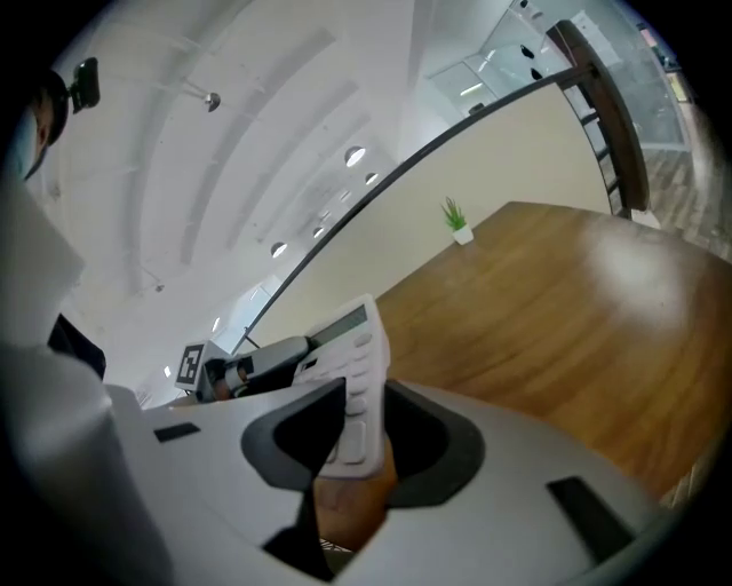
The point at 442,362 is at a depth of 22.9 centimeters.
Comparing the point at 355,163 and the point at 321,228, the more distant object is the point at 321,228.
The estimated depth of the point at 353,363 from the camera is 12.1 centimeters.
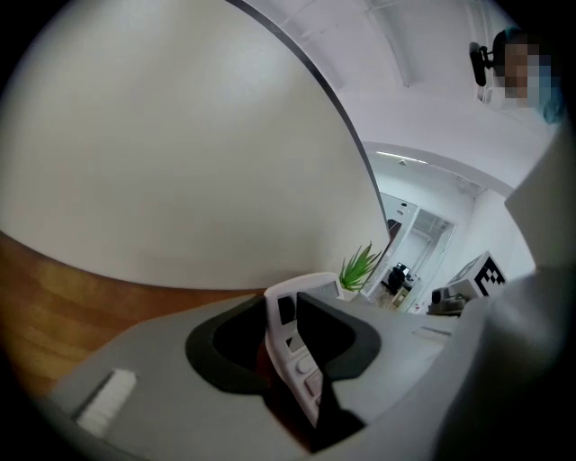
The point at 250,156 is at a depth of 10.2 centimeters.
Comparing the point at 201,224 and the point at 307,192, the more distant object is the point at 307,192.
The estimated depth of the point at 396,165 from the camera is 245.8 centimeters.
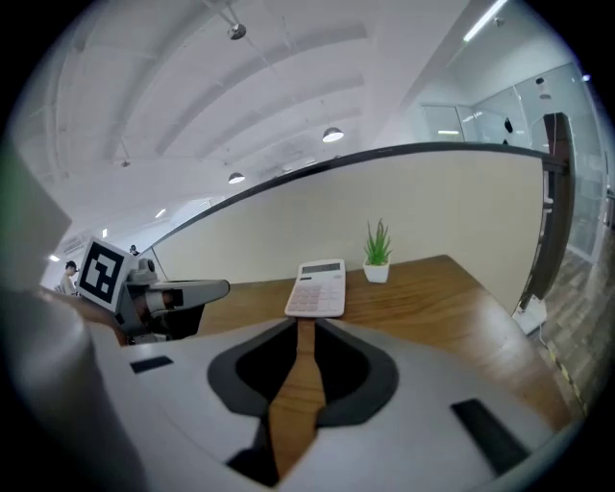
The point at 353,239 is at a depth of 34.0 centimeters.
Comparing the point at 199,193 and the point at 293,240, the more distant object is the point at 199,193.
The estimated depth of the point at 404,251 from the camera is 32.0 centimeters.
